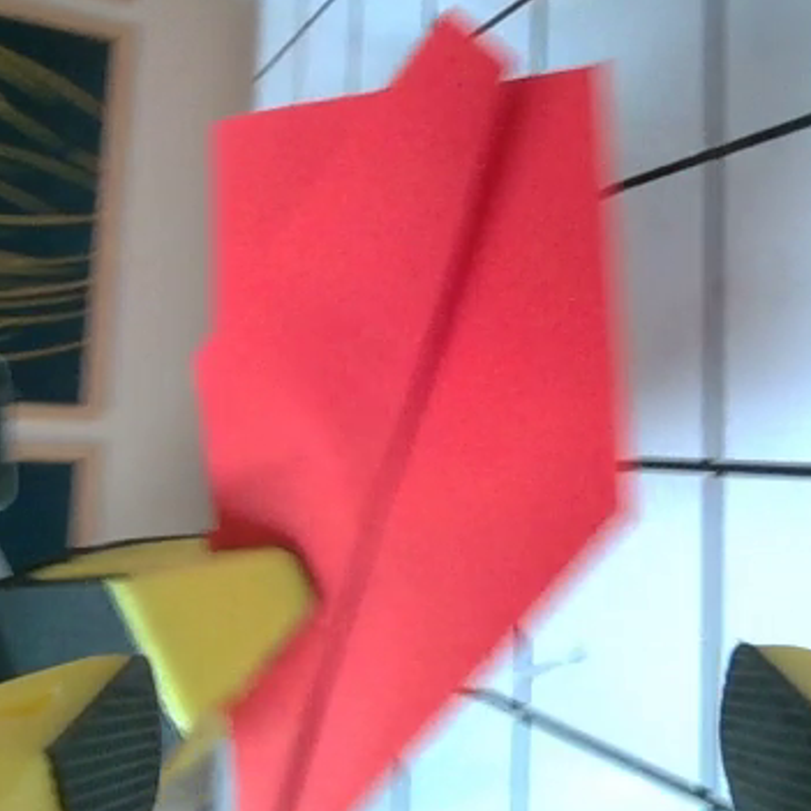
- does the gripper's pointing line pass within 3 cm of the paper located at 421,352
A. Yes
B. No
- A. Yes
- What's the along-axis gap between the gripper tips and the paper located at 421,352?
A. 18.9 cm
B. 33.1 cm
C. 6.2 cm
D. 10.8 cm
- D. 10.8 cm
